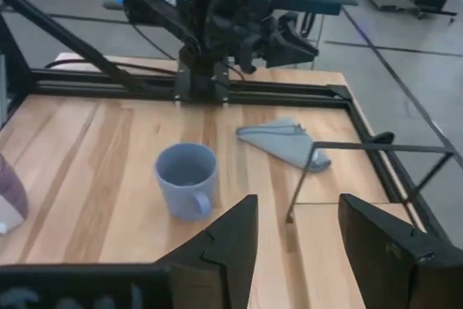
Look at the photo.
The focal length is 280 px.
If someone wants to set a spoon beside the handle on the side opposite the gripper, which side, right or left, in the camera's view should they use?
Left
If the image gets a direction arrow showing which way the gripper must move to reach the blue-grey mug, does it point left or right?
Left
